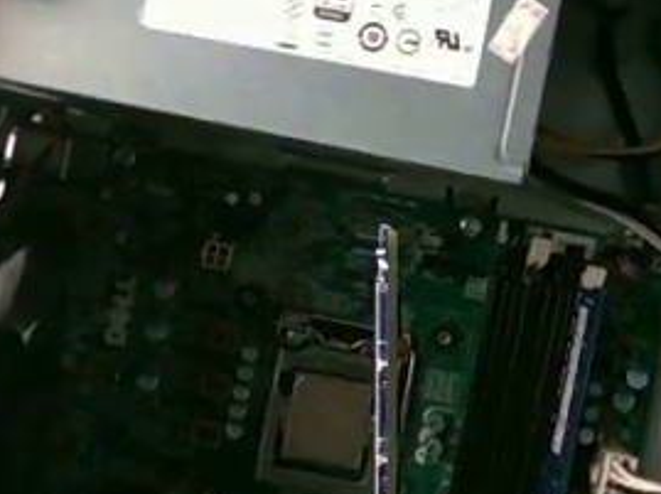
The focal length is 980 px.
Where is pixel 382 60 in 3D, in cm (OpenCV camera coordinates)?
(1.2, -4.3, 22.2)

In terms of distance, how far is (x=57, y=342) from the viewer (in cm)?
36.7

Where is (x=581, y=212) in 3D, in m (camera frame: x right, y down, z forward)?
(0.095, -0.013, 0.370)

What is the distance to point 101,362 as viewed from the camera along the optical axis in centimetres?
36.8

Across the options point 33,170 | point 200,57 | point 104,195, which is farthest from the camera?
point 104,195

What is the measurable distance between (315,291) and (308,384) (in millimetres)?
35

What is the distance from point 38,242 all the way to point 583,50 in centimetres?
21.6

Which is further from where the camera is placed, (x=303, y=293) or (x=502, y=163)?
(x=303, y=293)

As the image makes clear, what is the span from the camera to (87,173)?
1.182ft

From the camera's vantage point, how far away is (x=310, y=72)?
222 millimetres

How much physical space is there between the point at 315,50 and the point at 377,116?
0.068 ft

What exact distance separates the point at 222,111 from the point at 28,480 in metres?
0.209

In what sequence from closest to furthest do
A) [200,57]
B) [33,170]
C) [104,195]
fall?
[200,57] < [33,170] < [104,195]

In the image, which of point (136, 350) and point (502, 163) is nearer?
point (502, 163)

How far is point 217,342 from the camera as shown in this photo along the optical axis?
0.363 meters

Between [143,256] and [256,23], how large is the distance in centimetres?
16.3

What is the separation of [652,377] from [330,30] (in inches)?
8.53

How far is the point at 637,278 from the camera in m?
0.370

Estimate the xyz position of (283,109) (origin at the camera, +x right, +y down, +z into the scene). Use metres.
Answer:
(-0.011, -0.032, 0.223)

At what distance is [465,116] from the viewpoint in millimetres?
223

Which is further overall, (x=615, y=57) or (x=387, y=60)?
(x=615, y=57)

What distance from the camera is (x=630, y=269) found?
0.366 meters

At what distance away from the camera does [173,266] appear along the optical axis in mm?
366
